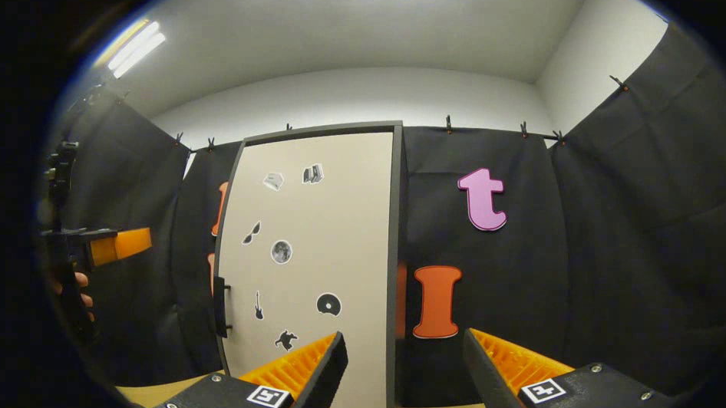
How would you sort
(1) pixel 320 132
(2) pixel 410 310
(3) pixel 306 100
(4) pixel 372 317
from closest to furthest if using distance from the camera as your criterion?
(4) pixel 372 317 < (1) pixel 320 132 < (2) pixel 410 310 < (3) pixel 306 100

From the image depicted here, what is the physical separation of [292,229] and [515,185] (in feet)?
2.98

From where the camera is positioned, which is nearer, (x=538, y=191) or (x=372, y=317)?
(x=372, y=317)

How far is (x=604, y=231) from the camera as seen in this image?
1.782 feet

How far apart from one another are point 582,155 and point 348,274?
3.421ft

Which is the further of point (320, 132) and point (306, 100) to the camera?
point (306, 100)

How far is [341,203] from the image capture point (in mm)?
447

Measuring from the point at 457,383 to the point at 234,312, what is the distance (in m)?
0.87

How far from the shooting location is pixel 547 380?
0.05 meters

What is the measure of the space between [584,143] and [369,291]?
105.2cm

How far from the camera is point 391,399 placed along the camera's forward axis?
0.962 ft

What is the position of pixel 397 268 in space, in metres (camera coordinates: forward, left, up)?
(0.383, -0.055, -0.118)

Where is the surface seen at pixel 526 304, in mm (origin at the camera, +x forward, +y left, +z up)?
(732, -634, -448)

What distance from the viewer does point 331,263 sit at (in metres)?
0.41

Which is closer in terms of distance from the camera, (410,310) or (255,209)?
(255,209)

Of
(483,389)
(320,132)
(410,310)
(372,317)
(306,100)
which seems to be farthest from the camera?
(306,100)

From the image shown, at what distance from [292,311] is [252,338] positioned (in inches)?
5.03

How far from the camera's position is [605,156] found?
0.56m

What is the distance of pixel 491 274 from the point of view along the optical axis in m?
0.80

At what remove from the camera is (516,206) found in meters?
0.87

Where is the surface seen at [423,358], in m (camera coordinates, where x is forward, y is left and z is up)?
(0.740, -0.207, -0.664)

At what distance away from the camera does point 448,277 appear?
81.2 cm

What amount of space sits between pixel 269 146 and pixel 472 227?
76.1 centimetres
